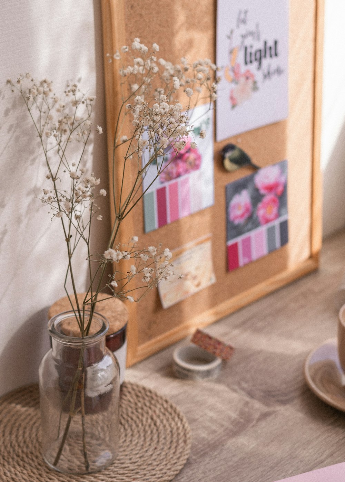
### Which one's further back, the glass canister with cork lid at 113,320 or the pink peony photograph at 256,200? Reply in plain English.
Checking the glass canister with cork lid at 113,320 against the pink peony photograph at 256,200, the farther from the camera turns out to be the pink peony photograph.

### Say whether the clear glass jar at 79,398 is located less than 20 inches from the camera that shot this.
no

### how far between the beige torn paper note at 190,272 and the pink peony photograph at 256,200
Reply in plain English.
Measured point to point, the beige torn paper note at 190,272 and the pink peony photograph at 256,200 are 4.5 inches apart.

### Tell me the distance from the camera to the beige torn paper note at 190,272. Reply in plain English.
Along the camera's viewing axis, the beige torn paper note at 190,272 is 40.8 inches out.

